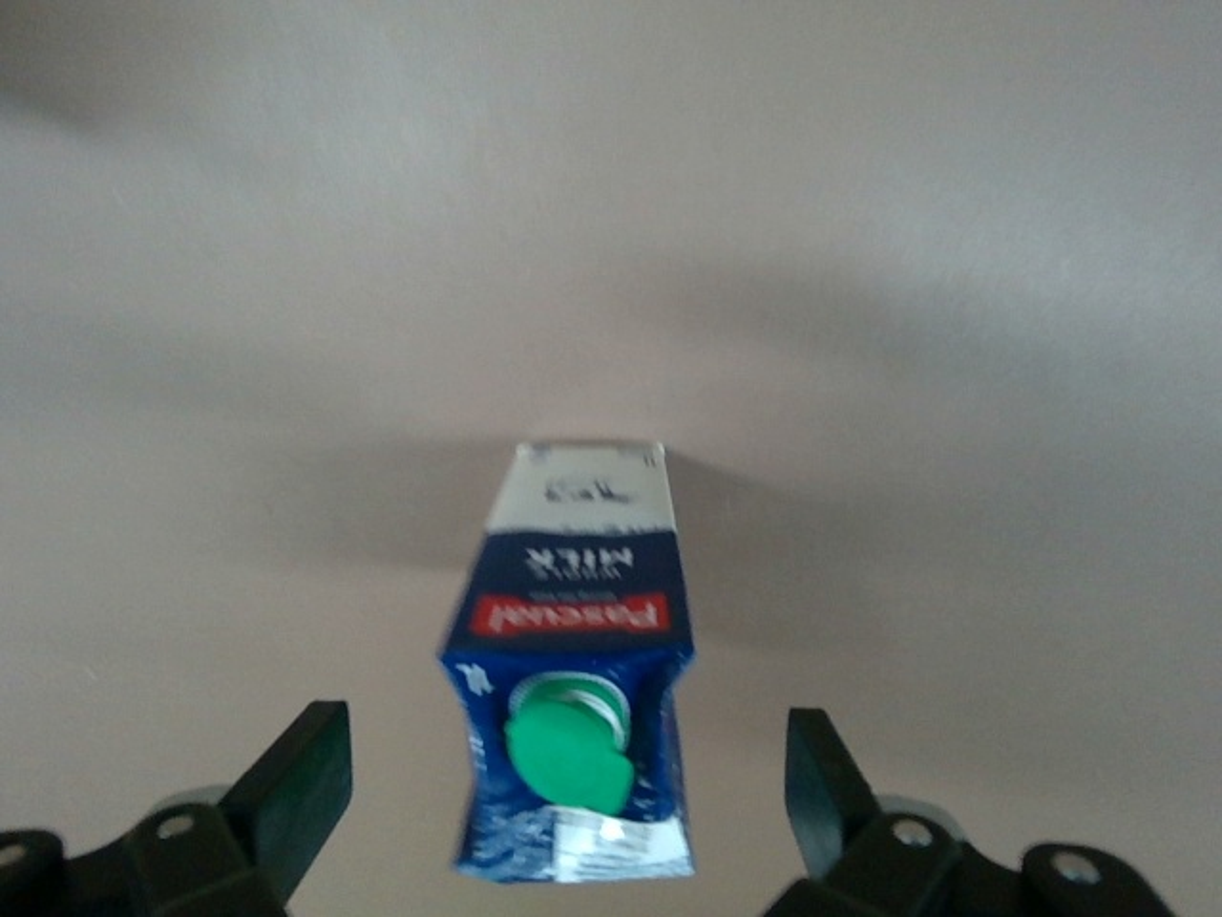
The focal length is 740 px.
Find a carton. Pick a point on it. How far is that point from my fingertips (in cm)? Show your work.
Where the fingertips would meet: at (570, 746), depth ≈ 16.4 cm
Carton: at (575, 669), depth ≈ 20.1 cm
Ahead = object depth - fingertip depth = 20.1 - 16.4 = 3.7 cm
Right of the fingertips ≈ -0.1 cm
Down from the fingertips ≈ -0.7 cm
Straight-line distance = sqrt(ahead^2 + right^2 + down^2) = sqrt(3.7^2 + (-0.1)^2 + (-0.7)^2) = 3.8 cm
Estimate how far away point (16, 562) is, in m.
0.395
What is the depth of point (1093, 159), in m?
0.336
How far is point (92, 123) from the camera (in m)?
0.325
